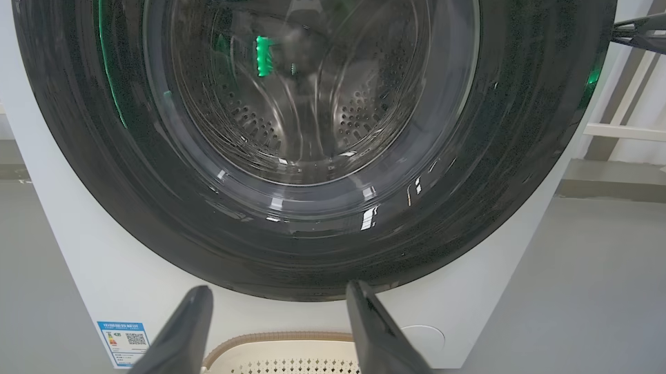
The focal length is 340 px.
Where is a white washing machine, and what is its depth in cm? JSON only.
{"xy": [285, 144], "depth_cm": 39.1}
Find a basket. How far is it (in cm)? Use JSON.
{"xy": [266, 365], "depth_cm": 49.1}
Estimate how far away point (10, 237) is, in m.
0.878
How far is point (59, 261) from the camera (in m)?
0.796
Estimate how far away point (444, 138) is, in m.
0.341
